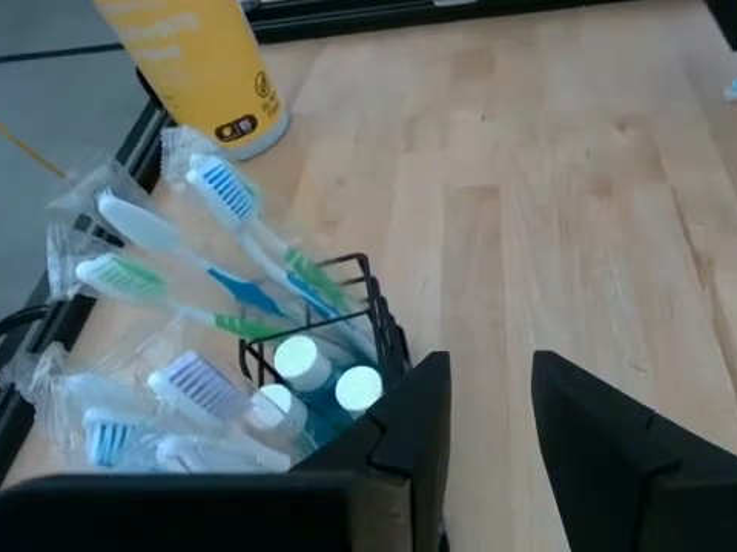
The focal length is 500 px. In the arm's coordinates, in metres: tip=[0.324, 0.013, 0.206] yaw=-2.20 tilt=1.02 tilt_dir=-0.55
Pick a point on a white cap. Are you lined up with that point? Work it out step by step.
White cap: at (361, 382)
Going straight down, the gripper lands at: (512, 547)
Error right in the picture ≈ -0.064 m
Error up in the picture ≈ 0.054 m
Picture right, in the arm's axes = (cos(yaw), sin(yaw)) = (cos(-2.20), sin(-2.20)) = (-0.589, -0.808)
Picture up, in the arm's axes = (-sin(yaw), cos(yaw)) = (0.808, -0.589)
Move = error right · picture right + error up · picture up = -0.064 · (-0.589, -0.808) + 0.054 · (0.808, -0.589) = (0.081, 0.020) m
Target = tip + move = (0.324, 0.013) + (0.081, 0.020) = (0.405, 0.033) m
Distance to move = √(0.081² + 0.020²) = 0.083 m
Lined up (within 0.02 m)? 0.083 ≥ 0.02, so no
